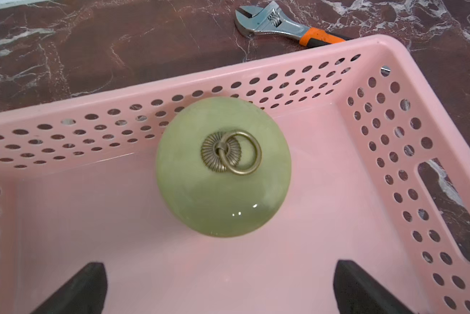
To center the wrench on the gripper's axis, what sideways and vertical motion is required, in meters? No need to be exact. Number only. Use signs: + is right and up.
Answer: 0.07, 0.07
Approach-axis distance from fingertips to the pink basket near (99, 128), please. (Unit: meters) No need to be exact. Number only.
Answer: 0.10
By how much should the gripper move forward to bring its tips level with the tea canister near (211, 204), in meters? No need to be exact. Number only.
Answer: 0.03
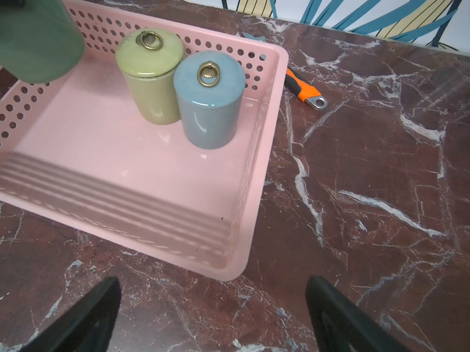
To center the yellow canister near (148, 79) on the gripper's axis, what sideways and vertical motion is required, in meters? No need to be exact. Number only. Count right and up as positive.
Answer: -0.07, 0.08
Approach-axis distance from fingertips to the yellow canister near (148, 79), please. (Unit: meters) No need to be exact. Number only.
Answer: 0.18
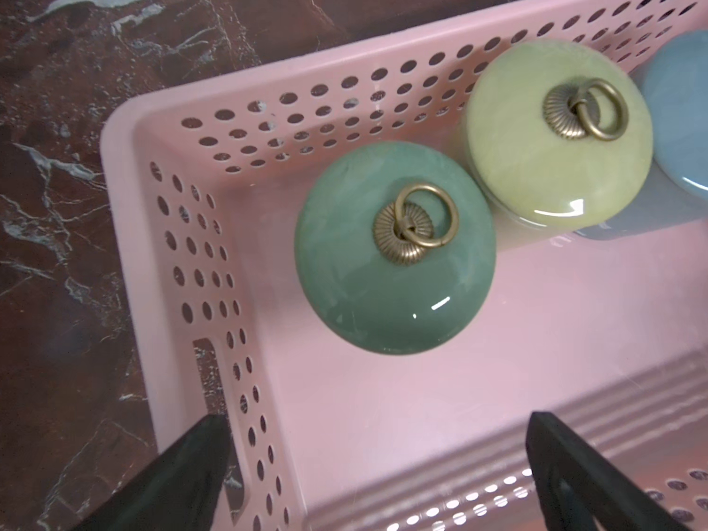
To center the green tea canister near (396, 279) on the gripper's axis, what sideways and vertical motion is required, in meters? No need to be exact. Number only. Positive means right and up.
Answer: 0.01, 0.03
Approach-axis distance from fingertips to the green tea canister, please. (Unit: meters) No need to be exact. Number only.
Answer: 0.03
